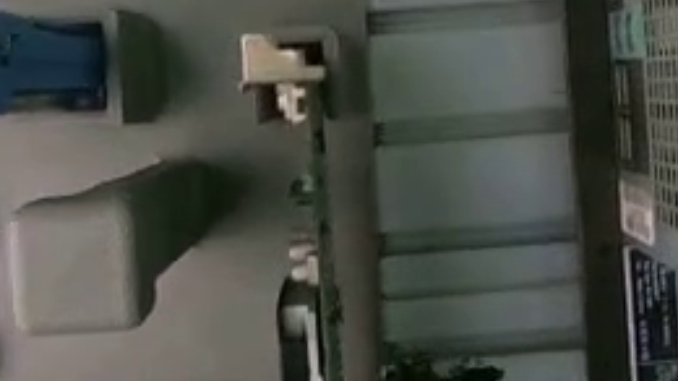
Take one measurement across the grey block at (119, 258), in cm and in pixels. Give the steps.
Physical size ≈ 3.2 cm
Edge pixels: (99, 187), (139, 324)
Apparent size = √((139 − 99)² + (324 − 187)²) = 143 px
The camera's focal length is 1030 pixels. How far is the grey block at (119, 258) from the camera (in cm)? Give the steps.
Depth = focal length × physical size / apparent size = 1030 × 3.2 / 143 = 23.0 cm
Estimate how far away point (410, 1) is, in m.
0.367
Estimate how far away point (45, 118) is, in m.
0.329
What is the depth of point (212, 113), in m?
0.363
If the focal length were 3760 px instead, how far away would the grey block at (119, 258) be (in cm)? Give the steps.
Depth = focal length × physical size / apparent size = 3760 × 3.2 / 143 = 84.1 cm
